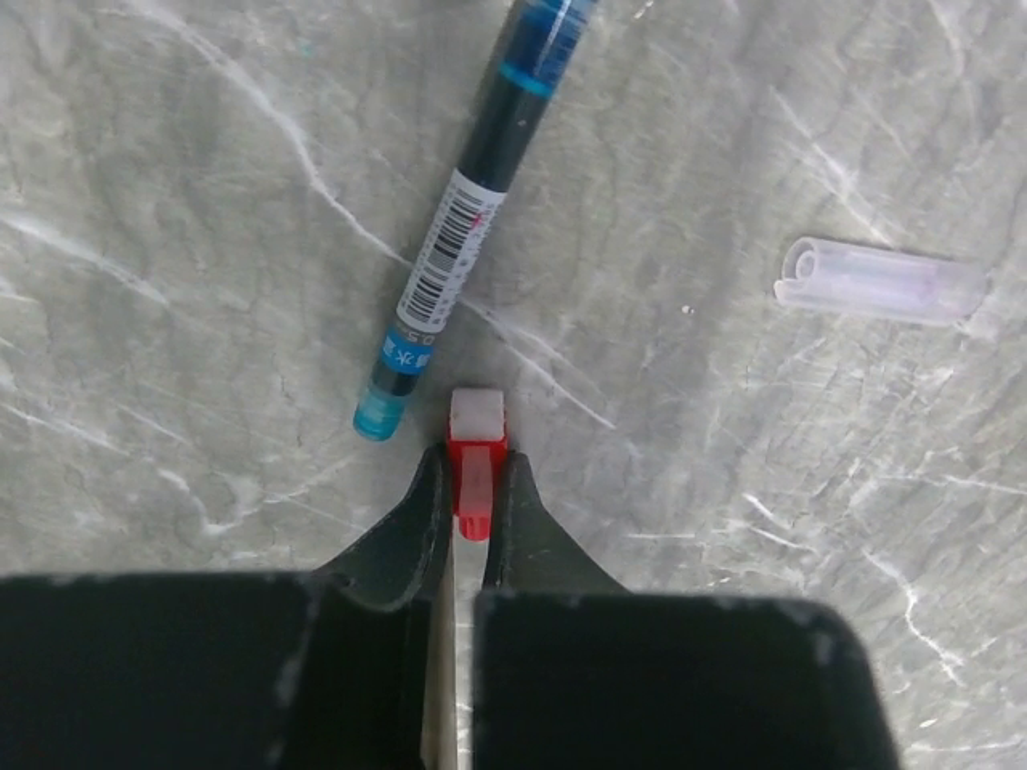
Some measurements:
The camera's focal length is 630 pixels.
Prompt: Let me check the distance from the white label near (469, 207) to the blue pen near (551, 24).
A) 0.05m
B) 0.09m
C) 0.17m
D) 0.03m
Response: D

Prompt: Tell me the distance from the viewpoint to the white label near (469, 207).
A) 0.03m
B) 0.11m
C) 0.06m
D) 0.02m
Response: B

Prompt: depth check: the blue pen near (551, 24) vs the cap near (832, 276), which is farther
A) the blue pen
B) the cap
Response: B

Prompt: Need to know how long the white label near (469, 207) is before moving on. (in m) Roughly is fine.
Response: 0.03m

